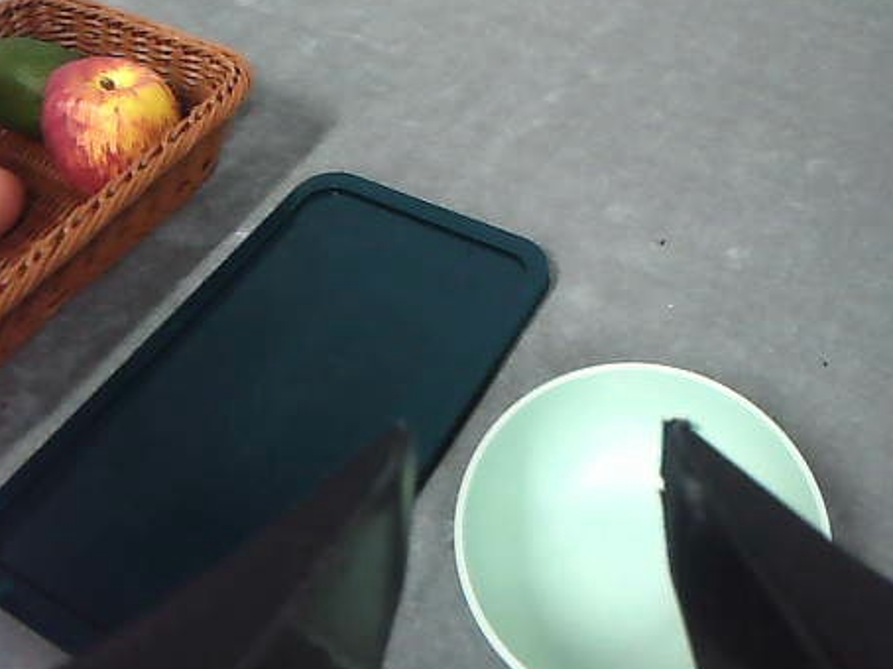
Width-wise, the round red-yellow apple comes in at 6.8 cm.
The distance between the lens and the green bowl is 37.3 cm.
